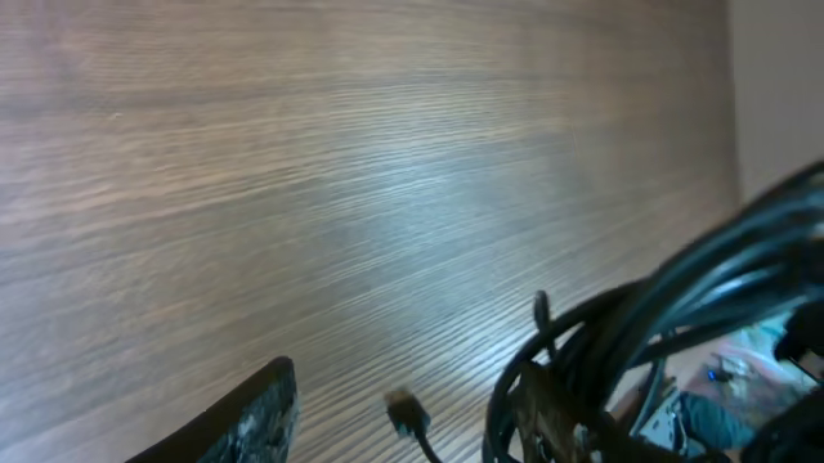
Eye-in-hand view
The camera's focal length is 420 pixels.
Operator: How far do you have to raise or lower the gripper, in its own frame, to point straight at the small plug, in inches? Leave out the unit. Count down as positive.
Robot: 7.1
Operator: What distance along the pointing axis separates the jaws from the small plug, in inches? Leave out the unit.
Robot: 5.6
